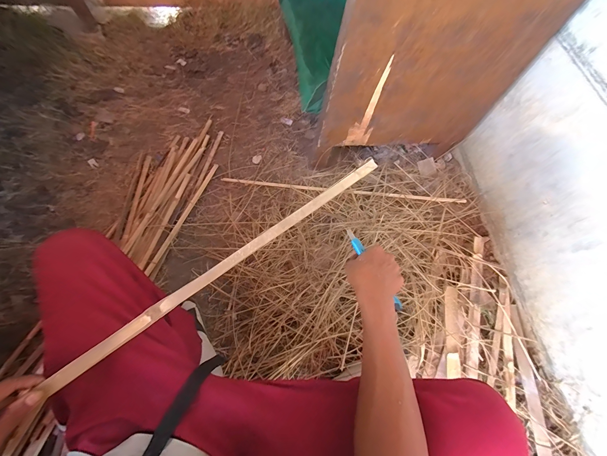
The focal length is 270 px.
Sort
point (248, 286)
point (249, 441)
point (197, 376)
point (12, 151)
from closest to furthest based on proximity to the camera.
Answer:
point (249, 441), point (197, 376), point (248, 286), point (12, 151)

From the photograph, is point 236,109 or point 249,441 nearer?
point 249,441

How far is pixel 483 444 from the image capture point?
31.1 cm

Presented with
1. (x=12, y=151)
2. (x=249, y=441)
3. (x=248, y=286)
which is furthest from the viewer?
(x=12, y=151)

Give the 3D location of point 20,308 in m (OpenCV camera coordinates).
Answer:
(-0.799, 0.228, 0.768)

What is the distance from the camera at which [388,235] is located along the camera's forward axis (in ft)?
2.502

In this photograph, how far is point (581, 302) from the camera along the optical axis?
2.032 ft

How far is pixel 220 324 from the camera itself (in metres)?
0.770

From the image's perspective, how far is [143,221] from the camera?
0.860 meters

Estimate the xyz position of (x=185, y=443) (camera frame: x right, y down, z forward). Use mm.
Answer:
(-166, 304, 383)

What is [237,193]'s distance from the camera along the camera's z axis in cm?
92.6

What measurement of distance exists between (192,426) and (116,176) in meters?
0.882

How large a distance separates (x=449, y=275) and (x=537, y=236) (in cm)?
23.9

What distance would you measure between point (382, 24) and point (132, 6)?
129.7 centimetres

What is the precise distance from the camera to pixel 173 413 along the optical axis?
0.401 metres

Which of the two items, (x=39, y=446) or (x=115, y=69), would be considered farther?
(x=115, y=69)

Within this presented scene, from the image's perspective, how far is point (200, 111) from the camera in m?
1.059

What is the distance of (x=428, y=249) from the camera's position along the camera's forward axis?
30.89 inches

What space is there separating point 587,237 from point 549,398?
40.9 cm

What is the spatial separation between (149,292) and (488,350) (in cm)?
82.7

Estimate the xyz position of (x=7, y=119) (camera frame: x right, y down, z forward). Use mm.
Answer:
(-1066, -390, 980)

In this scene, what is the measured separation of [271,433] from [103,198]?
91.0 cm

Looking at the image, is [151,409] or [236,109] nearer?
[151,409]
